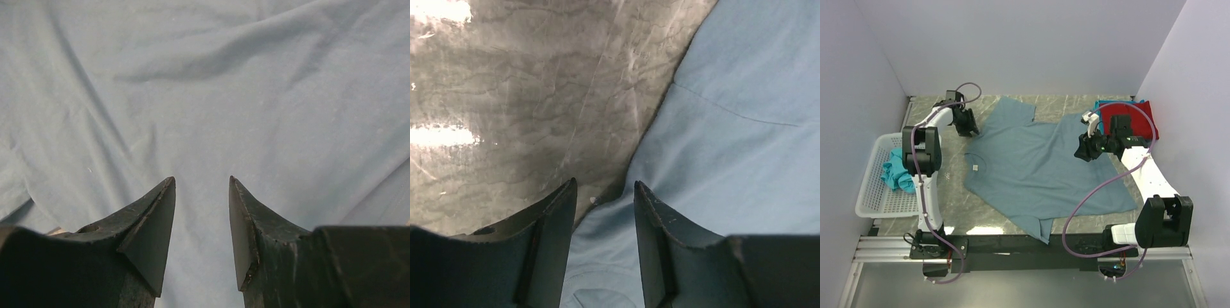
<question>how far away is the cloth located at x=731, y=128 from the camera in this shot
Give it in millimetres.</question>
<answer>Close to 177 mm.</answer>
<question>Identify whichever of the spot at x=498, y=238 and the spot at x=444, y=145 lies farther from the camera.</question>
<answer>The spot at x=444, y=145, I'd say.</answer>
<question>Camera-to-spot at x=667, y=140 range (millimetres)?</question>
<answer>Looks like 161 mm.</answer>
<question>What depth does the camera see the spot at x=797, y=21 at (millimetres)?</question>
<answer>Looks like 154 mm.</answer>
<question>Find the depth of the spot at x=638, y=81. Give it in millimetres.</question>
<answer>136 mm.</answer>
